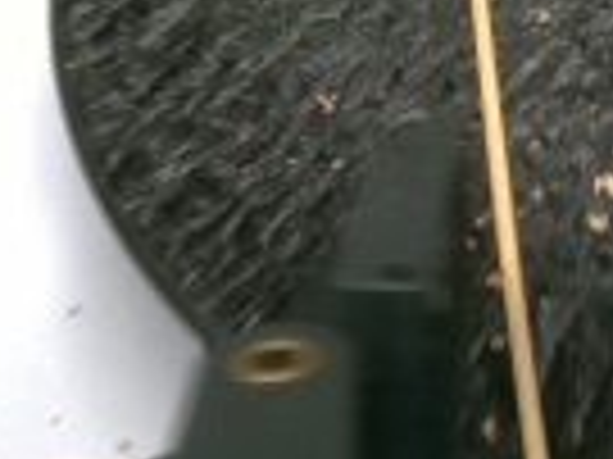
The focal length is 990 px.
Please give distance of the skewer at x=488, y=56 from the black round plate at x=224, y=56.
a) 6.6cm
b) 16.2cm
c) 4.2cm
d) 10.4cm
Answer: c)
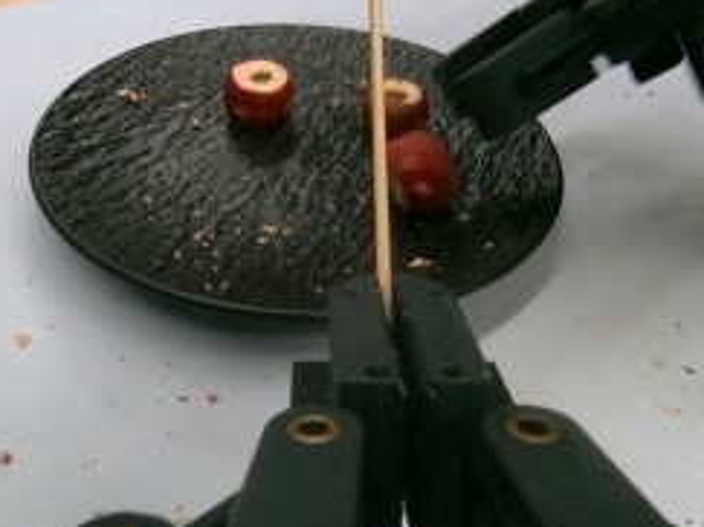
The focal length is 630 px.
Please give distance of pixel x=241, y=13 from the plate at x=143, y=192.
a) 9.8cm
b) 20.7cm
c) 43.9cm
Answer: b)
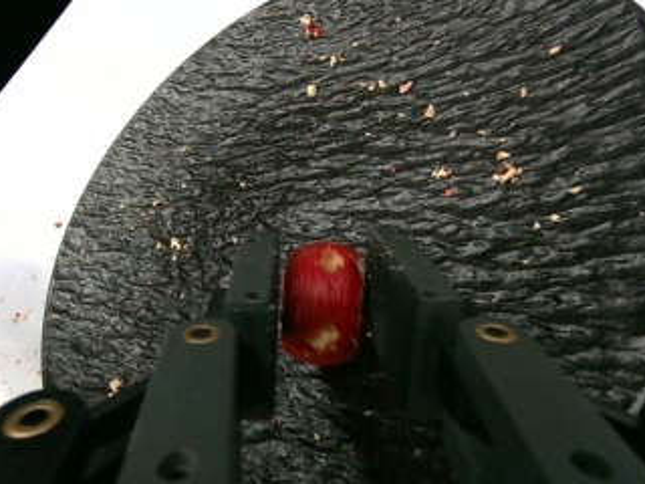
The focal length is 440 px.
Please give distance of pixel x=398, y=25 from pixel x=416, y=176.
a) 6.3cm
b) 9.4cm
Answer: a)
